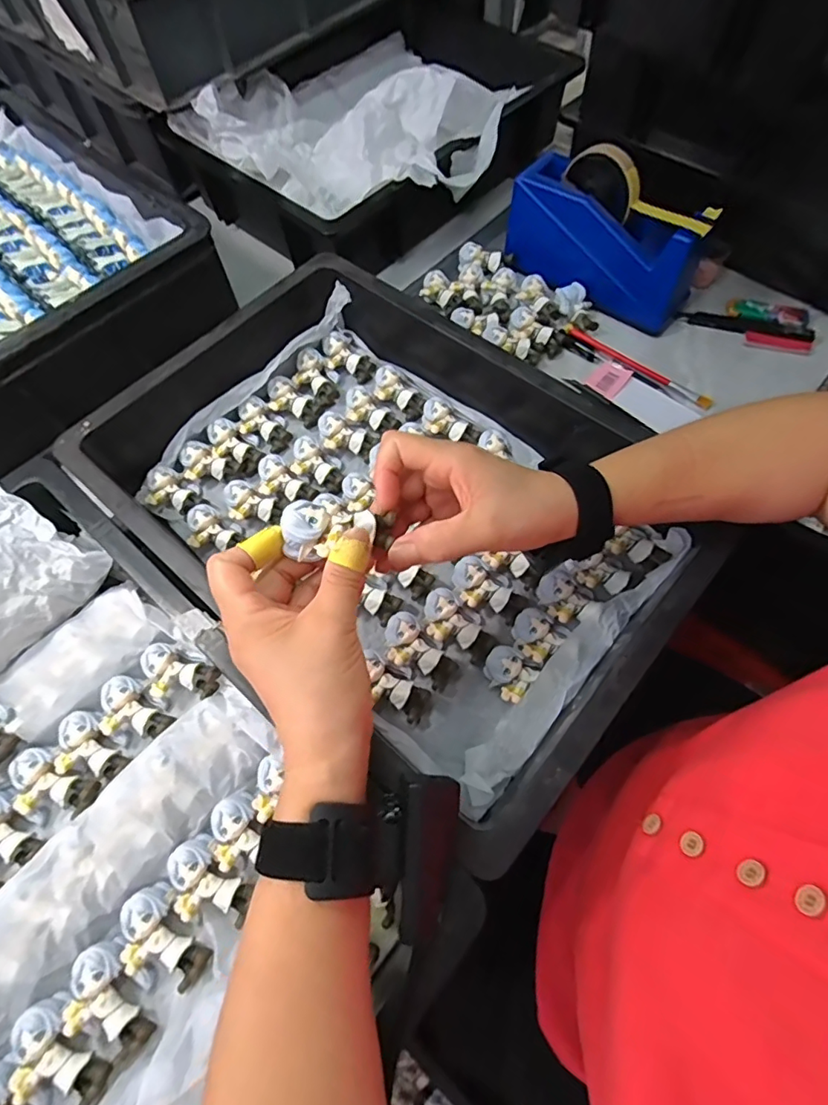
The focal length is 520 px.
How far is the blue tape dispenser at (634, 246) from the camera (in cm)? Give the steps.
Opposite edges: (514, 181), (693, 273)
Actual size parallel to the image plane ≈ 20.7 cm
Apparent size = sqrt((693 - 514)^2 + (273 - 181)^2) = 201 px
Distance from the camera = focal length * actual size / apparent size = 520 * 20.7 / 201 = 53.6 cm
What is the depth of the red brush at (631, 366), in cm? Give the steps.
Opposite edges: (565, 329), (710, 408)
Actual size parallel to the image plane ≈ 16.7 cm
Apparent size = sqrt((710 - 565)^2 + (408 - 329)^2) = 165 px
Distance from the camera = focal length * actual size / apparent size = 520 * 16.7 / 165 = 52.6 cm
